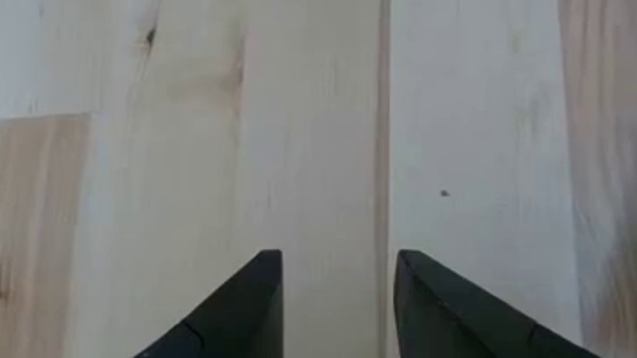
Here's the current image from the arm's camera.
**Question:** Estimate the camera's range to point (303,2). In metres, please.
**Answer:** About 0.171 m

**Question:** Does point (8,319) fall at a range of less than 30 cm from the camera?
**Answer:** Yes

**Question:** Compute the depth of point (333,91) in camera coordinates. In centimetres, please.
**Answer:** About 16.1 cm

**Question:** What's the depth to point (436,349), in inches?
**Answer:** About 3.2 in

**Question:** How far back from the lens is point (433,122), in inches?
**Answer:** About 6.0 in

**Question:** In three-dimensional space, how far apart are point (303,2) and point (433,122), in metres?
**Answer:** About 0.055 m

